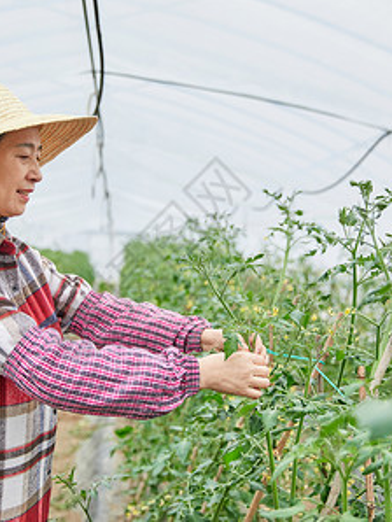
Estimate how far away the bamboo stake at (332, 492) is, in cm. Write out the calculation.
Opposite edges: (338, 472), (320, 519)
Actual size ≈ 7.2 cm
Size in pixels = sqrt((338 - 320)^2 + (519 - 472)^2) = 50 px
Focal length ≈ 610 px
Distance = focal length * actual size / size in pixels = 610 * 7.2 / 50 = 87.8 cm
